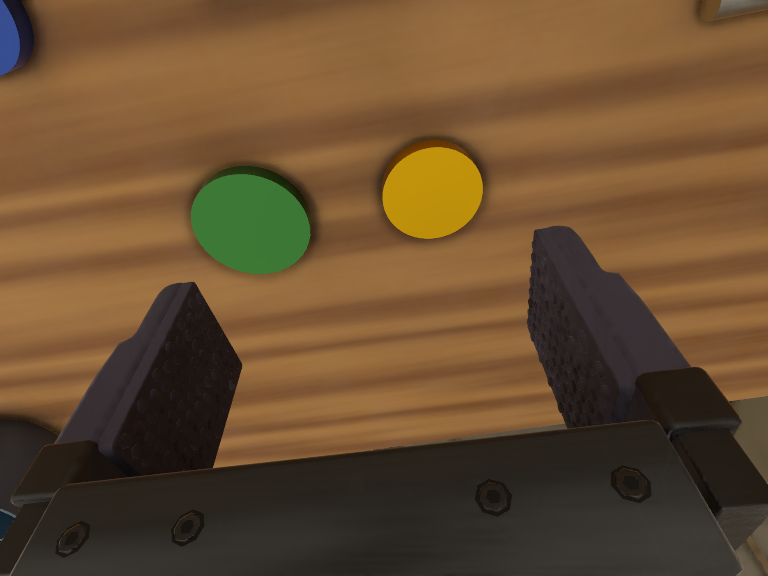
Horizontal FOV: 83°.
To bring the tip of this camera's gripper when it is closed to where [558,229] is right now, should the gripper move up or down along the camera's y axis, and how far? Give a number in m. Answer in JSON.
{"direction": "up", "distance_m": 0.020}

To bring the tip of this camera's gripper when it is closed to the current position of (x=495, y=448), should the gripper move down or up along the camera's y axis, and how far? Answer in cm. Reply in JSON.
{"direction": "down", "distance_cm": 1.8}

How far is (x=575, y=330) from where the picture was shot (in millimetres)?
93

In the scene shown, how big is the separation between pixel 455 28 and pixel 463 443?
9.03 inches

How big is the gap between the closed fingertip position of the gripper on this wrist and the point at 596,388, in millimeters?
67

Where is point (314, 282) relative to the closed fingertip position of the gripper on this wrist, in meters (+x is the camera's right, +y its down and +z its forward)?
(-0.049, -0.009, 0.199)

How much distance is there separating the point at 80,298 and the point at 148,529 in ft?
1.095

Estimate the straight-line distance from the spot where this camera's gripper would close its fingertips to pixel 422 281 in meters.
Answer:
0.207

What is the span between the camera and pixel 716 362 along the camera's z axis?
41.6cm

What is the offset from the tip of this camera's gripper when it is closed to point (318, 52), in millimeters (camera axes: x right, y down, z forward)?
(-31, -131, 100)

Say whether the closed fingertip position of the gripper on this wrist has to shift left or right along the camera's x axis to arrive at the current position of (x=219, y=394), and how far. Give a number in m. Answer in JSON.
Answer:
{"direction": "left", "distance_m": 0.044}

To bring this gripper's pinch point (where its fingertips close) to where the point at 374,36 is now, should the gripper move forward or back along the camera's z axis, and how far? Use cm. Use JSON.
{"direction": "forward", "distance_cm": 9.6}

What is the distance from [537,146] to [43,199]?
1.038 ft

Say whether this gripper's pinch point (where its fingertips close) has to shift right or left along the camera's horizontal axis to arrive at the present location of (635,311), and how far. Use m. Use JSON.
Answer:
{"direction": "right", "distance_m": 0.054}

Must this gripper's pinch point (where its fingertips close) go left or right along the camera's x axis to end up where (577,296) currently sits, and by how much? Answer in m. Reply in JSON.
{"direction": "right", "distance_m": 0.046}

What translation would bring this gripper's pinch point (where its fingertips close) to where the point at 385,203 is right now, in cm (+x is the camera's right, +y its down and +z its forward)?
(0.5, -5.9, 14.6)

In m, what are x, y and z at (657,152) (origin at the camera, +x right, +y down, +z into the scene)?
(0.175, -0.087, 0.276)

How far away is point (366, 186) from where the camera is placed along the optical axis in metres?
0.282

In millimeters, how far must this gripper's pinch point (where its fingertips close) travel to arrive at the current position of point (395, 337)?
245

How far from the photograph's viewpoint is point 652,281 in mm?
346
